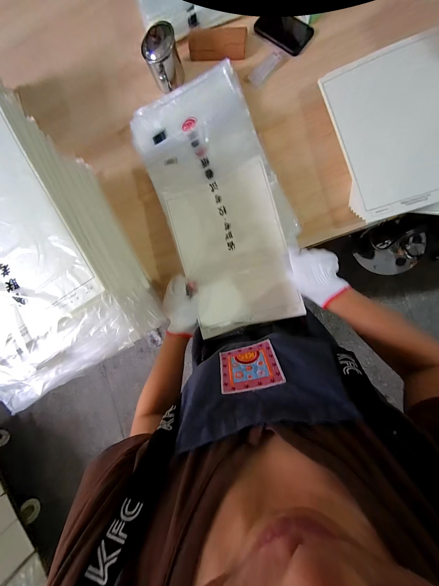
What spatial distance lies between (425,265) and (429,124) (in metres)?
1.003

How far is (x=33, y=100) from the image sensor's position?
2.199ft

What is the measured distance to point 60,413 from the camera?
1.622m

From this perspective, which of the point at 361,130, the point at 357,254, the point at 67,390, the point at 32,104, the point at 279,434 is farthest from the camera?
the point at 67,390

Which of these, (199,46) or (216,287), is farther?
(199,46)

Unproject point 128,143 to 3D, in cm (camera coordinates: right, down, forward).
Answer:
(-27.7, -45.5, 65.1)

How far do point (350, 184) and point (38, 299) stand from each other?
2.278 ft

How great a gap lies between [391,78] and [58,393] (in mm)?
2309

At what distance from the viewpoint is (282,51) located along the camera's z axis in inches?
22.11

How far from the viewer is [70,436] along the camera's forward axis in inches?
63.97

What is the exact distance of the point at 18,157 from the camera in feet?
1.101

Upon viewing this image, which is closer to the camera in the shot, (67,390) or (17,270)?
(17,270)

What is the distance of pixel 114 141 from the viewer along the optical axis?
2.152 feet

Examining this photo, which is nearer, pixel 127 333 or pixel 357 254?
pixel 127 333

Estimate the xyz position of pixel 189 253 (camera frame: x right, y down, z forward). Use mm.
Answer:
(-74, -99, 534)

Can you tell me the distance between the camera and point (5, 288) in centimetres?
34.1

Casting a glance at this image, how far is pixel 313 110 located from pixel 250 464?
29.86 inches

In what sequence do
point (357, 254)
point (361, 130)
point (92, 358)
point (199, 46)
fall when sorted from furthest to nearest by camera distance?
point (357, 254)
point (199, 46)
point (361, 130)
point (92, 358)

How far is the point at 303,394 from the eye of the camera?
242mm

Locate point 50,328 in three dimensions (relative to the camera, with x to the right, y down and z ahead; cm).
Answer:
(-26.5, 5.5, 33.5)

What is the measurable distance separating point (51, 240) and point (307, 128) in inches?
25.37

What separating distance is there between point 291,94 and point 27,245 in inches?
27.60

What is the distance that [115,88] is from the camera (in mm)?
658
